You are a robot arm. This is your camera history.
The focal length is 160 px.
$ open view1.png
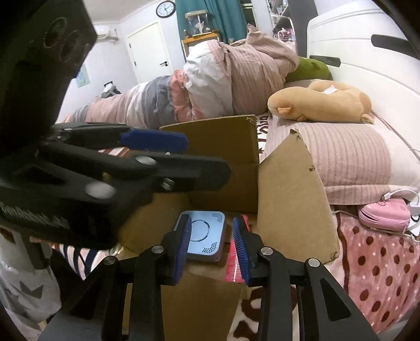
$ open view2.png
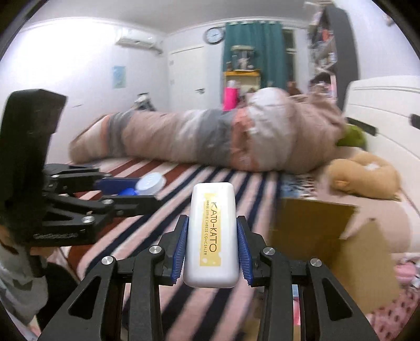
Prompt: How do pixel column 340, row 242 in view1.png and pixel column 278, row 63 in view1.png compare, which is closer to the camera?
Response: Closer: pixel column 340, row 242 in view1.png

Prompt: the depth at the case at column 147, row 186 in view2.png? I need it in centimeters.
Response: I'd estimate 14.2 cm.

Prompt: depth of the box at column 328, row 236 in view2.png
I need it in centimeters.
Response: Around 20.0 cm.

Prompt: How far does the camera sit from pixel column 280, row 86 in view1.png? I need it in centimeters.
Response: I'd estimate 48.1 cm.

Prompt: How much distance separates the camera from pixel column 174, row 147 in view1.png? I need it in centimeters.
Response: Roughly 14.2 cm.

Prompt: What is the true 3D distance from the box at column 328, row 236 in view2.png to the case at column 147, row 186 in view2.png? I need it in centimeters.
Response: Looks like 27.4 cm.

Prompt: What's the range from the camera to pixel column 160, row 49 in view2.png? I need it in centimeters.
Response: The depth is 258.9 cm.

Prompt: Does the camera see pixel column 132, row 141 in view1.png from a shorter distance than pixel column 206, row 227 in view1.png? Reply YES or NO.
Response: YES

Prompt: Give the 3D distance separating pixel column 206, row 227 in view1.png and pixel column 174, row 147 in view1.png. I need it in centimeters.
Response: Somewhere around 14.6 cm.

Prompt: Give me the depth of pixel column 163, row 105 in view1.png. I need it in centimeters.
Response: Pixel column 163, row 105 in view1.png sits about 60.7 cm away.

